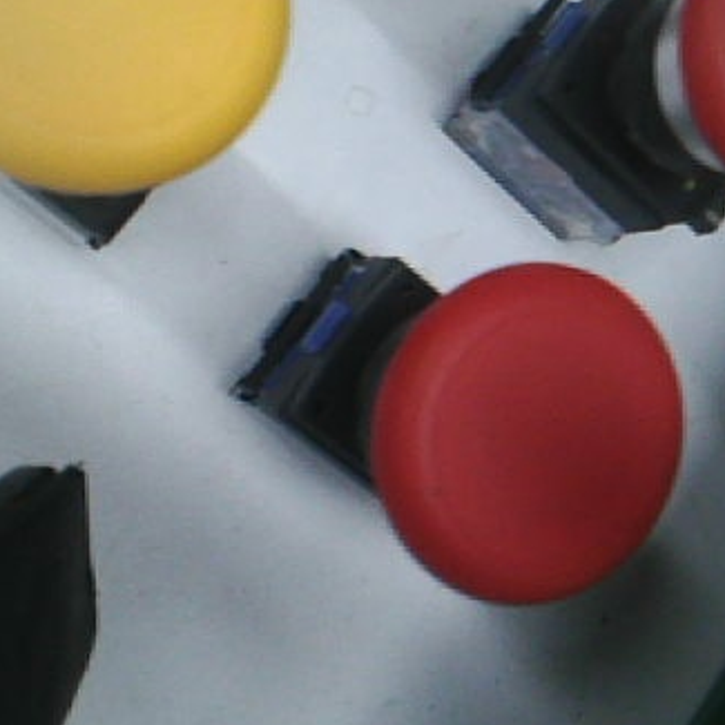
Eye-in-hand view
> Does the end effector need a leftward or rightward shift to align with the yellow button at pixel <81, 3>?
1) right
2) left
2)
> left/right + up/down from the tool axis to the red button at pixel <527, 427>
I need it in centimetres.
0.8 cm to the right; 1.4 cm up.
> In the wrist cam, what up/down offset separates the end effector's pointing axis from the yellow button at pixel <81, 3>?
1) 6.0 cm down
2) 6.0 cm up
2)
